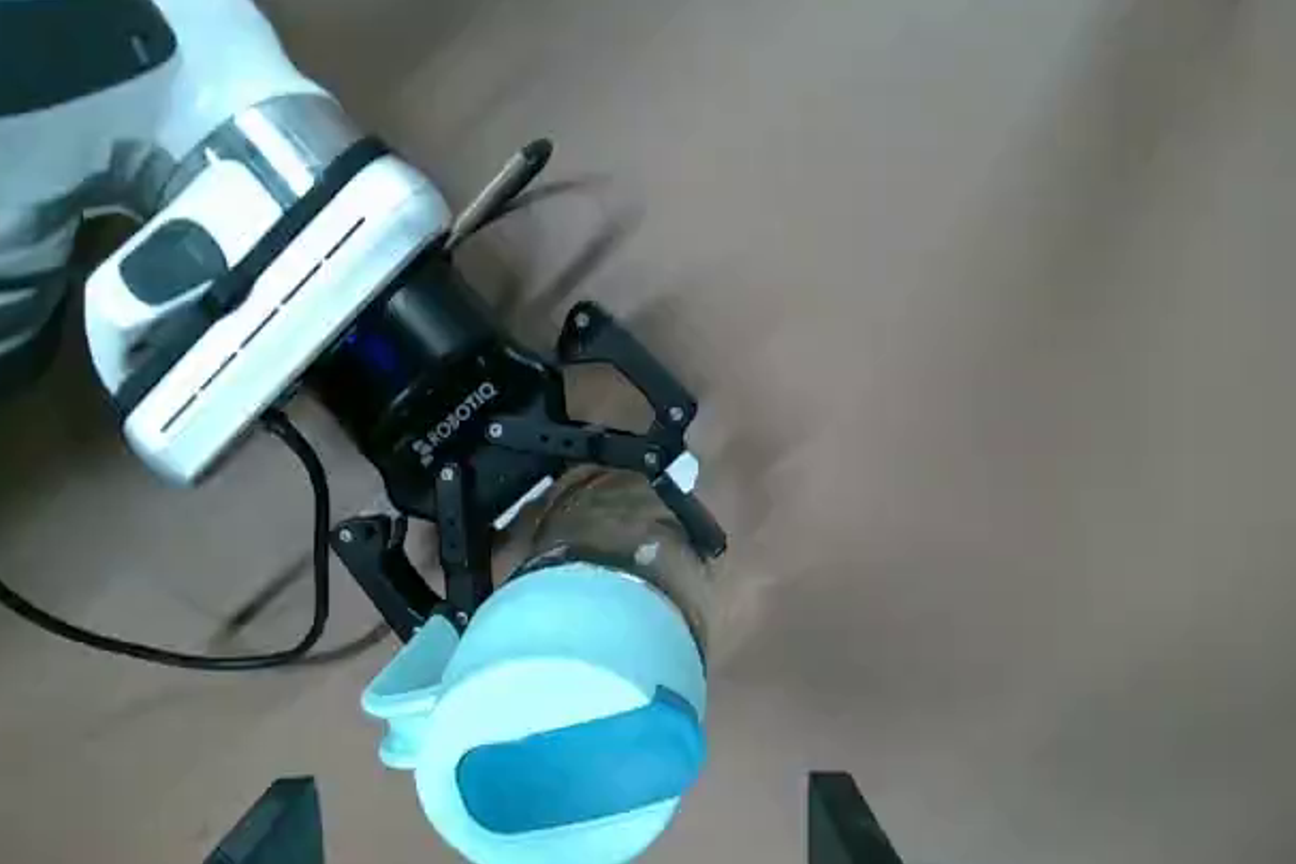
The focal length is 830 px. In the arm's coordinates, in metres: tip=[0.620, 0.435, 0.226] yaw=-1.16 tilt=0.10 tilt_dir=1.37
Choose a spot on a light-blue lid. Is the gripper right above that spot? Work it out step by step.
Light-blue lid: pixel (560, 724)
Where the gripper would land: (584, 742)
Error right in the image: about -0.005 m
Error up in the image: about 0.004 m
Image right, in the arm's axes = (cos(yaw), sin(yaw)) = (cos(-1.16), sin(-1.16)) = (0.399, -0.917)
Image up, in the arm's axes = (-sin(yaw), cos(yaw)) = (0.917, 0.399)
Move = error right * image right + error up * image up = -0.005 * (0.399, -0.917) + 0.004 * (0.917, 0.399) = (0.002, 0.006) m
Target = tip + move = (0.620, 0.435) + (0.002, 0.006) = (0.622, 0.441) m
Length of the move = sqrt(0.002^2 + 0.006^2) = 0.006 m
Lined up (within 0.02 m)? 0.006 < 0.02, so yes
